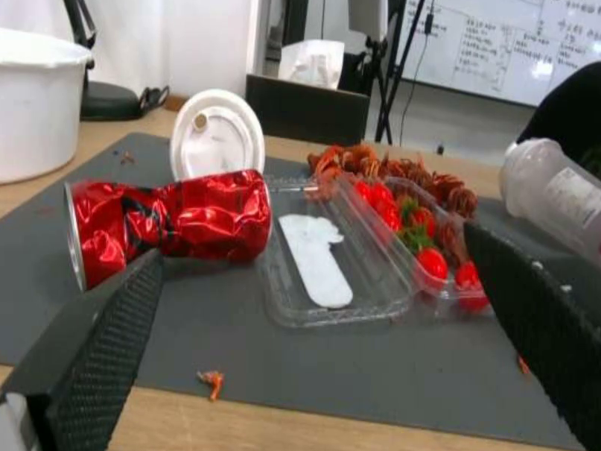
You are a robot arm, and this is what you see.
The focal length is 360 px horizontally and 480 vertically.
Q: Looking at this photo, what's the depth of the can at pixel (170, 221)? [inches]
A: roughly 8.8 in
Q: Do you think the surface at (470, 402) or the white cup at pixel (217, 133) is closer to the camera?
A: the surface at (470, 402)
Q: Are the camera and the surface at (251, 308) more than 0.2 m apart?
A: yes
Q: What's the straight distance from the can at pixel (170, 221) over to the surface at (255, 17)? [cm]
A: roughly 56.1 cm
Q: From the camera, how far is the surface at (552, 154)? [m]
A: roughly 0.468 m
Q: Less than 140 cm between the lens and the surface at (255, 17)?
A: yes
